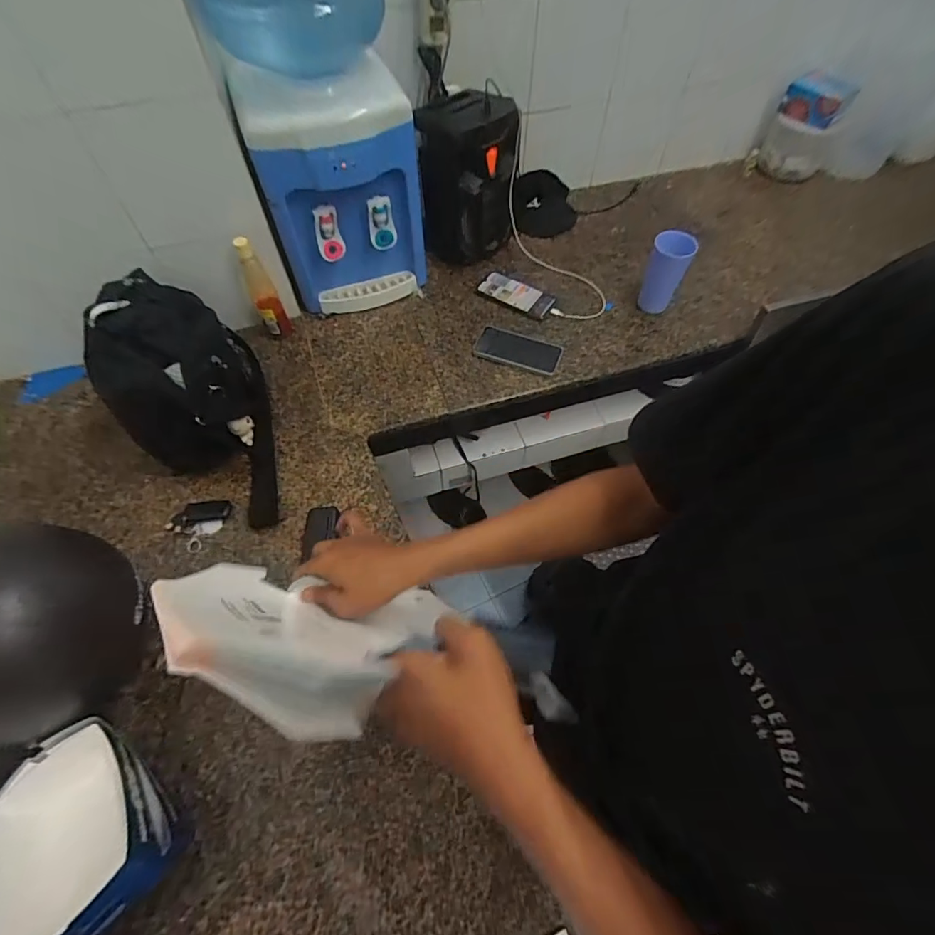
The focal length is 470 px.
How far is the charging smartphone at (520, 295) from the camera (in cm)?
101.7
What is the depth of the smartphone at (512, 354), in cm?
93.4
